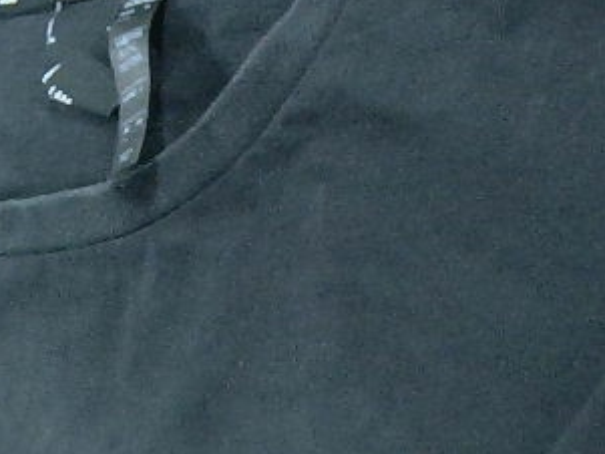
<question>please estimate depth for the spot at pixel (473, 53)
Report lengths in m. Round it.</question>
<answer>0.23 metres.</answer>
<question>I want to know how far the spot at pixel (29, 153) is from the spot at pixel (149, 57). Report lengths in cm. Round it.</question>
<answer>5 centimetres.</answer>
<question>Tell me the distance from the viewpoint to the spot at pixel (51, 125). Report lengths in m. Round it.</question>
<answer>0.27 metres.</answer>
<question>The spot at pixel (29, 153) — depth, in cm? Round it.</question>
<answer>27 centimetres.</answer>
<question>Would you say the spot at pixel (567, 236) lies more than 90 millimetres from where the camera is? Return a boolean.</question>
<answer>True</answer>
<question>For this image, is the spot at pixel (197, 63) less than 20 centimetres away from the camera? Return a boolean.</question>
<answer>False</answer>
